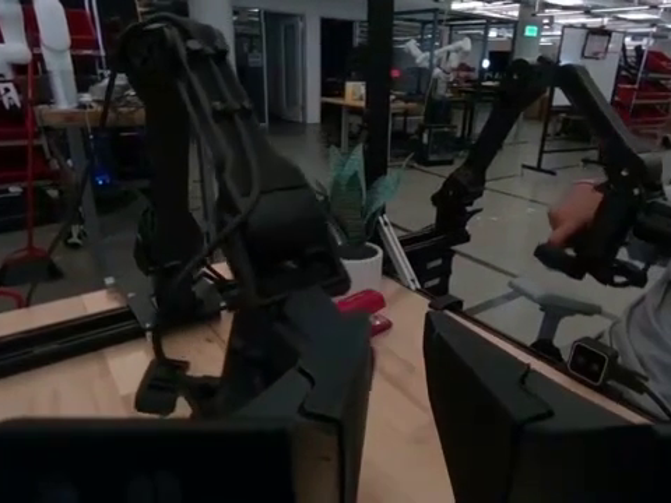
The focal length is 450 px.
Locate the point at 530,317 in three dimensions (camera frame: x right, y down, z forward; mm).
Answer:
(1054, 359, 2378)

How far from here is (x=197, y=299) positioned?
27.44 inches

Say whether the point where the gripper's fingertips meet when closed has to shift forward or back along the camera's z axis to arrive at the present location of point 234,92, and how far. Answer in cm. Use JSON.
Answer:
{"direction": "forward", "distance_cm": 27.9}

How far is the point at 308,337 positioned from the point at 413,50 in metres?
5.22

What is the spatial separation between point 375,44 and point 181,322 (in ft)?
1.72

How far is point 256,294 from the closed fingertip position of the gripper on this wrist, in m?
0.22

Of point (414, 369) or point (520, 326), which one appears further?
point (520, 326)

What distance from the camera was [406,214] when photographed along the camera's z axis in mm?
3728

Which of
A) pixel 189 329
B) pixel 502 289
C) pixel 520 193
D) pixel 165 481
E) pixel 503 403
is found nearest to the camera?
pixel 165 481

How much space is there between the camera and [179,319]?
67.9cm

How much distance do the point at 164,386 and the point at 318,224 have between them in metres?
0.19

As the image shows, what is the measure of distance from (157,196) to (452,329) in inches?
21.08

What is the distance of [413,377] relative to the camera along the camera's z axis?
568mm

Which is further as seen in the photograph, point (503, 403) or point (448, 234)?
point (448, 234)

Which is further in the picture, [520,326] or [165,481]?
[520,326]

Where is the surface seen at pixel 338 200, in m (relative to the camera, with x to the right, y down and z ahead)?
(0.006, -0.078, 0.695)

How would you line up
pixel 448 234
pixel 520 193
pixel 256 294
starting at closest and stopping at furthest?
pixel 256 294 < pixel 448 234 < pixel 520 193

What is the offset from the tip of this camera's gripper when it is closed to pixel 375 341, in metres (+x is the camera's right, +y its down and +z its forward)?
(0.041, 0.109, 0.538)

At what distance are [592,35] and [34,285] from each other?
198.20 inches

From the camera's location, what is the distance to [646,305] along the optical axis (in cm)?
83.9

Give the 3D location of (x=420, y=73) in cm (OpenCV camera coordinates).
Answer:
(94.9, -199.5, 502.2)

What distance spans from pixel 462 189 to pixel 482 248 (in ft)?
8.04

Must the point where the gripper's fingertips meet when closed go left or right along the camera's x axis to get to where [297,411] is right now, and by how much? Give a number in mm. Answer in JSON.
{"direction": "left", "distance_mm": 22}

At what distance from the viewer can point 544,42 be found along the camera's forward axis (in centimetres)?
467.9

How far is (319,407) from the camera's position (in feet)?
0.20

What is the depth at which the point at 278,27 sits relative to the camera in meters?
5.25

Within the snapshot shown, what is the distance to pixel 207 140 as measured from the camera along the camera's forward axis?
362mm
